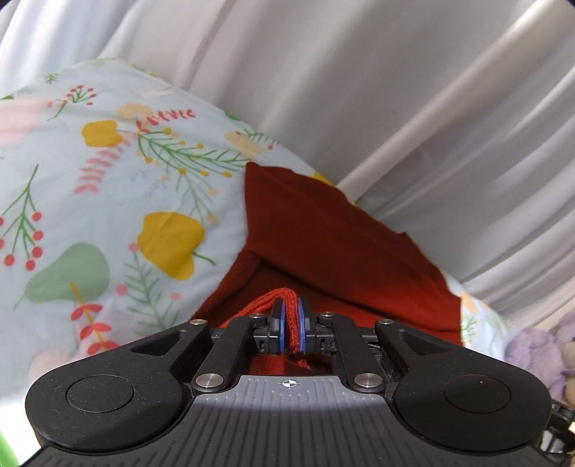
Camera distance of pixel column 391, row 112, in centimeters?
Around 40.1 centimeters.

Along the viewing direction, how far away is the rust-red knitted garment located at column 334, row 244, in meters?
About 0.352 meters from the camera.

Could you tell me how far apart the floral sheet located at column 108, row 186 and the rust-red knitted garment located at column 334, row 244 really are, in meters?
Close to 0.287 meters.

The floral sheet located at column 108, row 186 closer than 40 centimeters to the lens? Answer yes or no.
yes

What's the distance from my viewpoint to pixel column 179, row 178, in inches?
Maybe 11.8 inches.

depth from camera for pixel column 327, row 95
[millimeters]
Around 405 millimeters.

